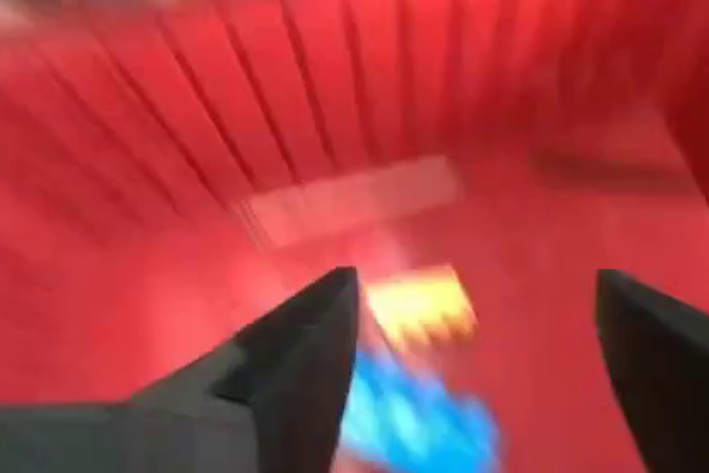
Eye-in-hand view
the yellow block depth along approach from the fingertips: 10.2 inches.
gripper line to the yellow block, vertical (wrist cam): 6.5 inches down.
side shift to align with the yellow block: 0.7 inches to the left.
